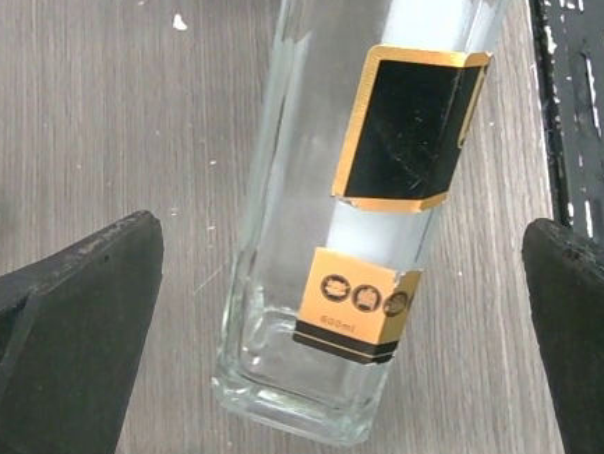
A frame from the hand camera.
- fingertip plane to the label at (356, 301): 0.7 cm
- L/R offset from the gripper to the label at (356, 301): 0.5 cm to the right
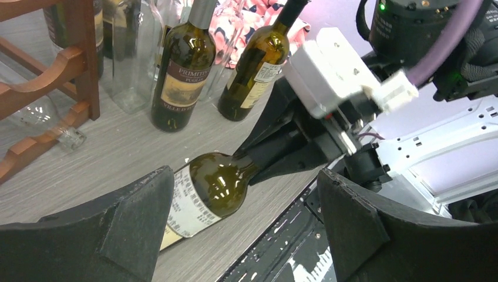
- fingertip plane to the wine rack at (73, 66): 19.8 cm
- L/R offset from the gripper to the wine bottle at (189, 52): 7.8 cm to the left
